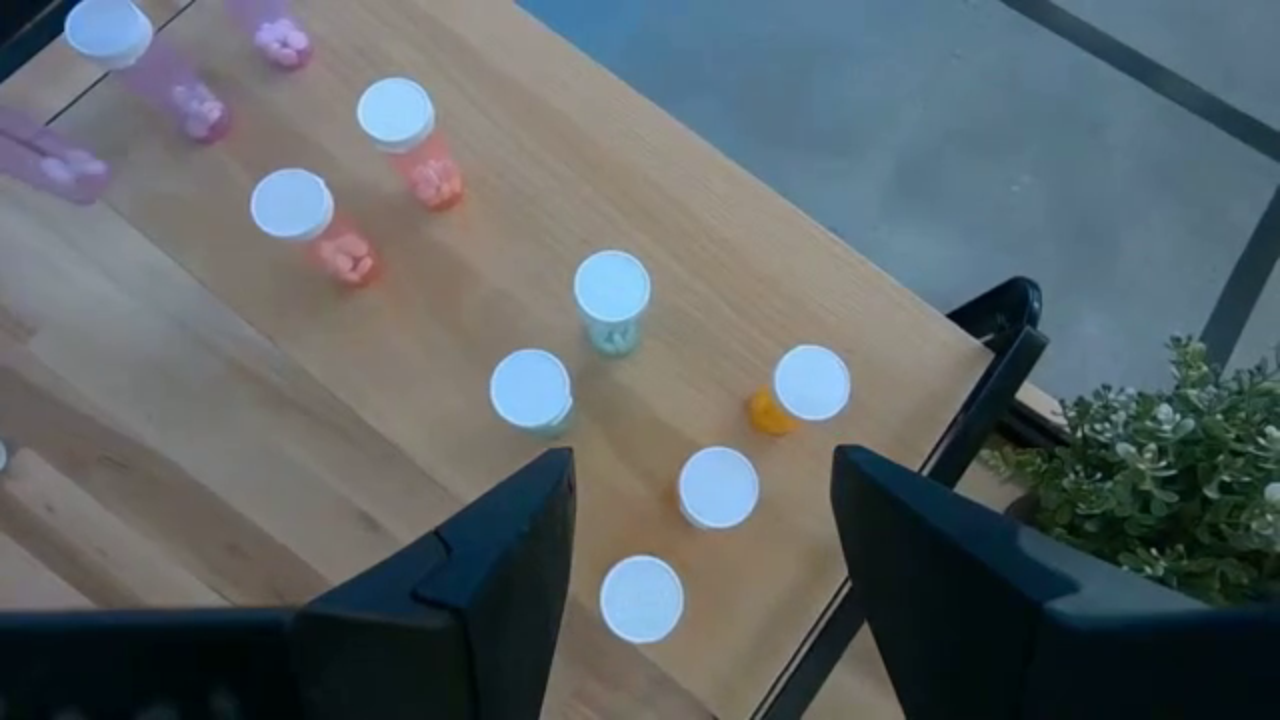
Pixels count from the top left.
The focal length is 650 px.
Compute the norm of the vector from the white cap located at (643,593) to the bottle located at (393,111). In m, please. Approx. 0.190 metres.
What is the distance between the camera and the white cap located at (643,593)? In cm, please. Approx. 20.3 centimetres.
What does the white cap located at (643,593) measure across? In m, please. Approx. 0.026 metres.
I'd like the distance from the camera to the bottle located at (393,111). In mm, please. Approx. 234 millimetres.
